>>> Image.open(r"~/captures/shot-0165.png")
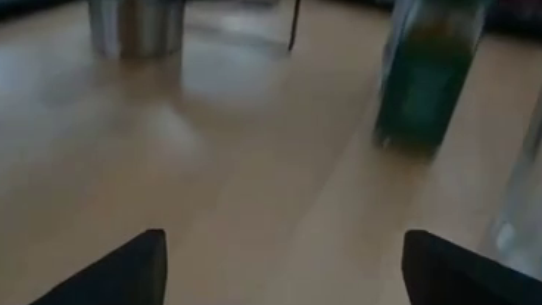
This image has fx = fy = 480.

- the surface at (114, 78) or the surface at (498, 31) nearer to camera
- The surface at (114, 78).
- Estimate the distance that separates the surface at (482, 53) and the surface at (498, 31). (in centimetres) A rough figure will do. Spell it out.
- Eleven centimetres.
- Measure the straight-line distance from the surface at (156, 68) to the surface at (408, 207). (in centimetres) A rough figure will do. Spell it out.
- Twenty-three centimetres.
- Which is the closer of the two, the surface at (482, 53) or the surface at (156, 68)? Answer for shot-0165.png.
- The surface at (156, 68).
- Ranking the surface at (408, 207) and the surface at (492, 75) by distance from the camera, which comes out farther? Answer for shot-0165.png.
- The surface at (492, 75).
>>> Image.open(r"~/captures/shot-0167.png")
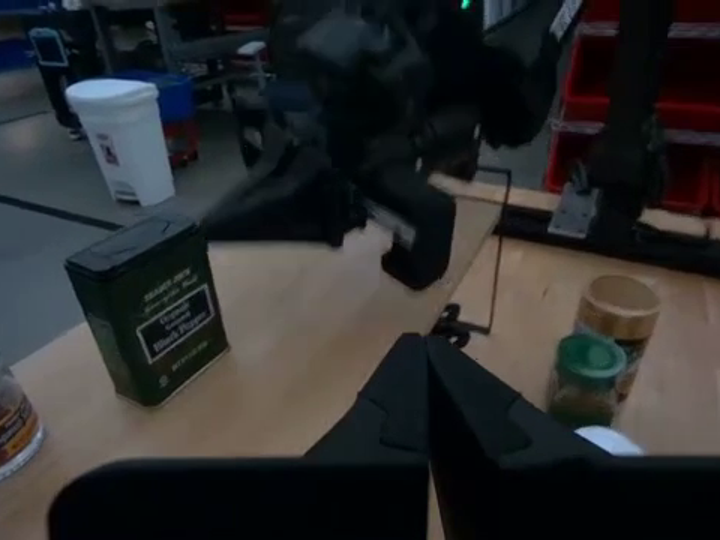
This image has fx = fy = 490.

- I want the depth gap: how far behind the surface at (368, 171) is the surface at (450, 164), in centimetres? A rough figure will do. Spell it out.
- Seven centimetres.
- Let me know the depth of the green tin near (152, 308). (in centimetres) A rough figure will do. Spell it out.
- Twenty-four centimetres.
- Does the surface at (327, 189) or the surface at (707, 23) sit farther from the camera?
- The surface at (707, 23).
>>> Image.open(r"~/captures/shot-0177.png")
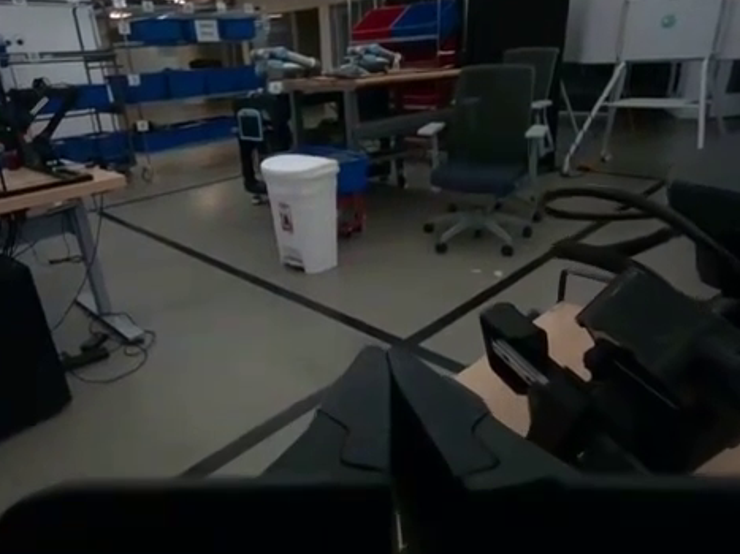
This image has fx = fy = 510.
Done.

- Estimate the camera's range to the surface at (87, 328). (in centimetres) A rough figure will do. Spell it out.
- Two hundred thirty-four centimetres.
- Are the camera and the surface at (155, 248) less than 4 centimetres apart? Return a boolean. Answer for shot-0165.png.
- False
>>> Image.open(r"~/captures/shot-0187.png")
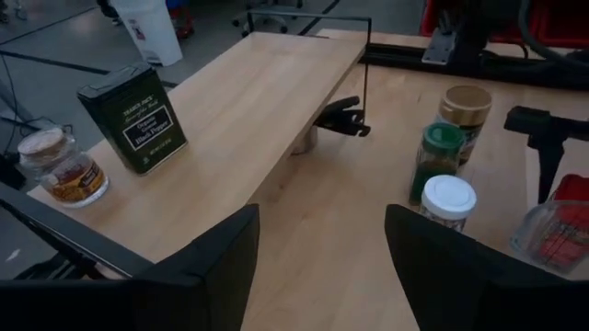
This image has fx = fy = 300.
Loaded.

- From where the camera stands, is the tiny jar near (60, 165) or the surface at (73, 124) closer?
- The tiny jar near (60, 165).
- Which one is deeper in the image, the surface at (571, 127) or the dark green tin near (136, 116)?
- The surface at (571, 127).
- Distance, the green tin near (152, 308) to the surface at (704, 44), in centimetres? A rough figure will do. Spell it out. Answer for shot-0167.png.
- Two hundred twelve centimetres.
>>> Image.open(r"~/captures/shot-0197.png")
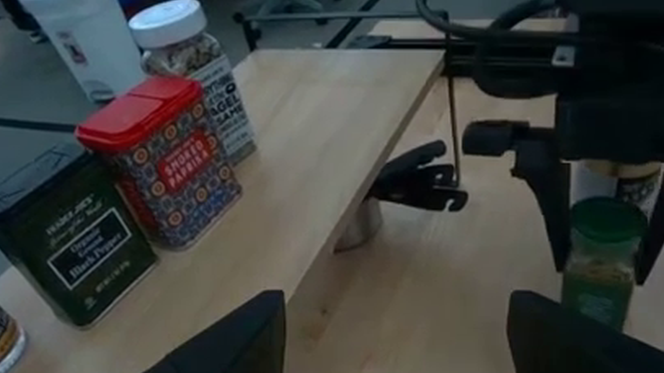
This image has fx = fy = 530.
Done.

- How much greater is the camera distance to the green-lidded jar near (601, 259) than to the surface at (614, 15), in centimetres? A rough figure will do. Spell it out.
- Nine centimetres.
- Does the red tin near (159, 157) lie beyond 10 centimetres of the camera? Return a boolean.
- True
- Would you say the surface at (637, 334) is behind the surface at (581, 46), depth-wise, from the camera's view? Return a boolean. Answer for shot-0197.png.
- True
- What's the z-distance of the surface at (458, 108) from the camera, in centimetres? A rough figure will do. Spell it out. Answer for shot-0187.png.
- Thirty-six centimetres.
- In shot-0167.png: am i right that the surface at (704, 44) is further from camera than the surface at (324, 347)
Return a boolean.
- True
